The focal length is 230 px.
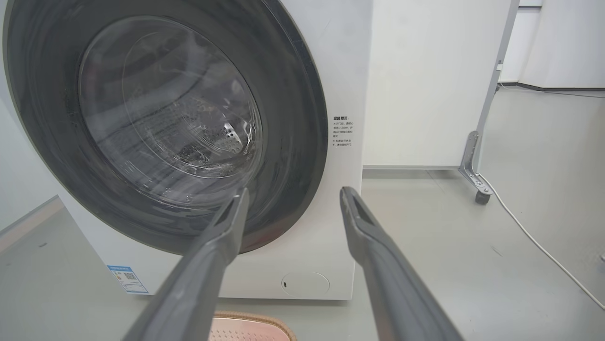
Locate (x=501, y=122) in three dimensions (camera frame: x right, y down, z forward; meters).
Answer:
(1.528, -0.514, 1.727)

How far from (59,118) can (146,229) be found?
0.766ft

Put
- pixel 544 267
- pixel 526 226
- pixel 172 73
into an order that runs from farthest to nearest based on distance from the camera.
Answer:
1. pixel 526 226
2. pixel 544 267
3. pixel 172 73

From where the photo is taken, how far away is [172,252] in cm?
46.1

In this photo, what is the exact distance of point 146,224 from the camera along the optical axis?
444 mm

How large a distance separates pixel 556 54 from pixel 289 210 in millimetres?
2872

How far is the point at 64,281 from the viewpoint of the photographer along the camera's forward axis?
71.9 centimetres

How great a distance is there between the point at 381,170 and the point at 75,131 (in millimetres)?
1104

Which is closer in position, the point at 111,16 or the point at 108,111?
the point at 111,16

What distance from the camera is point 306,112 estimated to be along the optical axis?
0.334 metres

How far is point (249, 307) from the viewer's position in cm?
62.0

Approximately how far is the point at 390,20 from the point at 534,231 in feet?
2.934

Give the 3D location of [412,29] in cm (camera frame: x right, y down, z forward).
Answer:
(39.1, -56.3, 80.0)

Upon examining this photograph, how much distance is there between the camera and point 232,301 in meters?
0.634

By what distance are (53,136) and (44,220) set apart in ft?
3.277

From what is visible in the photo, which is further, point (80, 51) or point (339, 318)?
point (339, 318)

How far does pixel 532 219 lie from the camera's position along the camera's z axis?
830mm

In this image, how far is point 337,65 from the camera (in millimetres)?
321

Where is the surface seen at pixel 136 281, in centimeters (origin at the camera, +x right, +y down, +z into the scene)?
(-43.3, 23.9, 59.5)

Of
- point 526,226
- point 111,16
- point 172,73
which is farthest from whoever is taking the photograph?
point 526,226

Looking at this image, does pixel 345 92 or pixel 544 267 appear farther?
pixel 544 267

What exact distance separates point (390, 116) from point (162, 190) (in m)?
0.884

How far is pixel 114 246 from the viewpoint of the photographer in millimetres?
531
